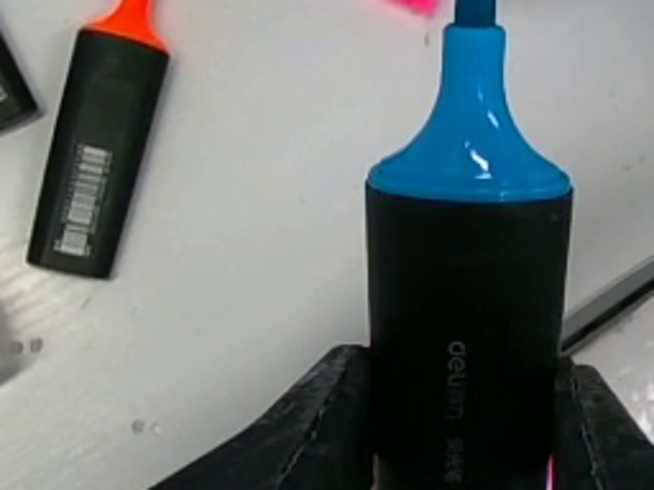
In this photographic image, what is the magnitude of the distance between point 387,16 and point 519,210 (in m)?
0.241

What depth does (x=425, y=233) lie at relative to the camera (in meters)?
0.127

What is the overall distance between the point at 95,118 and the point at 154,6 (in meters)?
0.047

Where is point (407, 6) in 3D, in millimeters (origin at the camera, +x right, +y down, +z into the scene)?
(29, -84, 354)

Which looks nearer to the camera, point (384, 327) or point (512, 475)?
point (512, 475)

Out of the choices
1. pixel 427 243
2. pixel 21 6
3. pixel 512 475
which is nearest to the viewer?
pixel 512 475

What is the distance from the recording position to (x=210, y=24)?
0.340 metres

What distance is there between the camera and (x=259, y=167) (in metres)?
0.338

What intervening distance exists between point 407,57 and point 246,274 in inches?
3.71

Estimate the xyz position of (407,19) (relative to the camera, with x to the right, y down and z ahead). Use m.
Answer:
(0.029, -0.079, 0.354)

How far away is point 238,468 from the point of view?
0.322 ft

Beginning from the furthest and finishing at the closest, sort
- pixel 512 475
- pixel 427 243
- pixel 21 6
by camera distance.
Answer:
pixel 21 6 → pixel 427 243 → pixel 512 475

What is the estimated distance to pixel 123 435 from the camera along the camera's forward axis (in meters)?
0.321

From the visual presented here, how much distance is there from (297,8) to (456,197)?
236 millimetres

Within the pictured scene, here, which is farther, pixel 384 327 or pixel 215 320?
pixel 215 320

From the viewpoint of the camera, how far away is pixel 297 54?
34.5 centimetres

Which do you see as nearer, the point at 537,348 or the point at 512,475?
the point at 512,475

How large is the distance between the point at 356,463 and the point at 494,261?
0.121 ft

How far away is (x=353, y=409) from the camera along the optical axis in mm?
124

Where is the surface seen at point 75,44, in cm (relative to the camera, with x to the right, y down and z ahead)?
(-7.4, -6.0, 31.9)

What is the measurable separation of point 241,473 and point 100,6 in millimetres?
264

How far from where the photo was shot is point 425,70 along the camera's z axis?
0.353m

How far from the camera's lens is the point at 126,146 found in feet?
1.041
